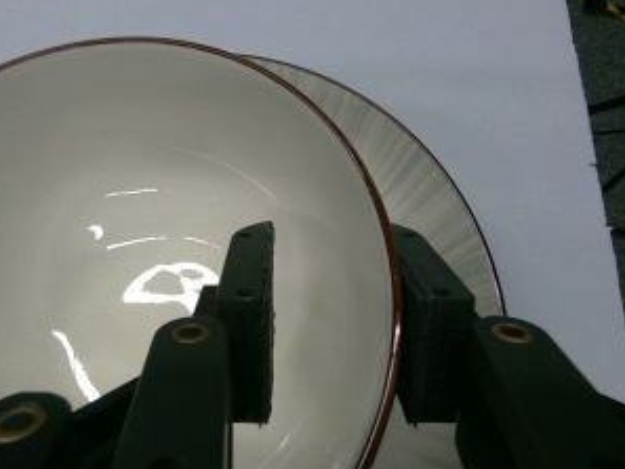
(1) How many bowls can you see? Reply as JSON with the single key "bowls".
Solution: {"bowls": 1}
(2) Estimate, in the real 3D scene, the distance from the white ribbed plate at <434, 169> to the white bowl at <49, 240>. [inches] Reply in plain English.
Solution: The segment joining the white ribbed plate at <434, 169> and the white bowl at <49, 240> has a length of 4.6 inches.
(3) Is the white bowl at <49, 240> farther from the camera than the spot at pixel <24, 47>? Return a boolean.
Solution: false
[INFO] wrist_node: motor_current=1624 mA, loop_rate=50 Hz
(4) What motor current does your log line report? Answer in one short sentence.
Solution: The log line reports a motor current of 1624 mA.
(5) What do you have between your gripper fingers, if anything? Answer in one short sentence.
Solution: The rim of a white bowl with a brown edge is between my gripper fingers.
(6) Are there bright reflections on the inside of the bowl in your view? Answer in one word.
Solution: Yes
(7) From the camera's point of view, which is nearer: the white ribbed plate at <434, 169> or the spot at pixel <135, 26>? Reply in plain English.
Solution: Between the white ribbed plate at <434, 169> and the spot at pixel <135, 26>, the one that comes first in depth is the white ribbed plate at <434, 169>.
